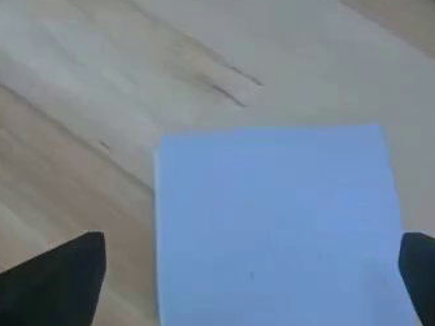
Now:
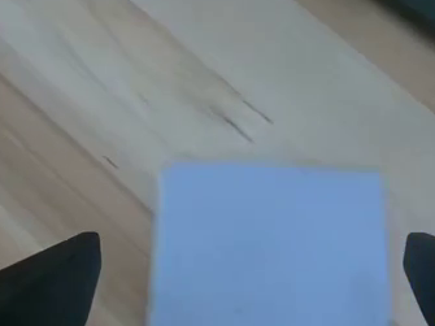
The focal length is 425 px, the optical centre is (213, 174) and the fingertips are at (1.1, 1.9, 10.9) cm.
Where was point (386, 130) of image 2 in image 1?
[382, 80]
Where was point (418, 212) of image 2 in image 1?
[424, 159]
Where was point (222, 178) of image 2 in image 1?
[219, 146]
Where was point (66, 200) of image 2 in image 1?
[63, 187]
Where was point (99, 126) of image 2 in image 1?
[88, 110]
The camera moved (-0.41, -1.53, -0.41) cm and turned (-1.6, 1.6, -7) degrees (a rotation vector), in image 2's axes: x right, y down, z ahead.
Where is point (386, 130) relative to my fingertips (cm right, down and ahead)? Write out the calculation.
In image 1: (382, 80)
Lens distortion: small
Without the rotation = (382, 80) rotated by (1.6, -1.6, 7) degrees = (380, 89)
Disparity in y = 89 - 130 = -41 px
Pixels from centre = 89 - 174 = -85 px
Depth = (focal length · move down - pixels from centre · move ahead) / disparity = (425 · (-1.53) - (-85) · (-0.41)) / (-41) = (-650.25 - 34.85) / (-41) = -685.1 / (-41) = 16.7 cm
Right of the camera = (x - centre x) · depth / focal length = (386 - 213) · 16.7 / 425 = 6.8 cm
Down from the camera = (y - centre y) · depth / focal length = (130 - 174) · 16.7 / 425 = -1.7 cm
From the fingertips = (right, down, depth) - fingertips = (6.8, -1.7, 16.7) - (1.1, 1.9, 10.9) = (5.7, -3.6, 5.8) cm
Between the fingers? no
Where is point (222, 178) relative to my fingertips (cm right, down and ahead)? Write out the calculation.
In image 1: (219, 146)
Lens distortion: small
Without the rotation = (219, 146) rotated by (1.6, -1.6, 7) degrees = (211, 134)
Disparity in y = 134 - 178 = -44 px
Pixels from centre = 134 - 174 = -40 px
Depth = (focal length · move down - pixels from centre · move ahead) / disparity = (425 · (-1.53) - (-40) · (-0.41)) / (-44) = (-650.25 - 16.4) / (-44) = -666.65 / (-44) = 15.2 cm
Right of the camera = (x - centre x) · depth / focal length = (222 - 213) · 15.2 / 425 = 0.3 cm
Down from the camera = (y - centre y) · depth / focal length = (178 - 174) · 15.2 / 425 = 0.1 cm
From the fingertips = (right, down, depth) - fingertips = (0.3, 0.1, 15.2) - (1.1, 1.9, 10.9) = (-0.8, -1.8, 4.3) cm
Between the fingers? no
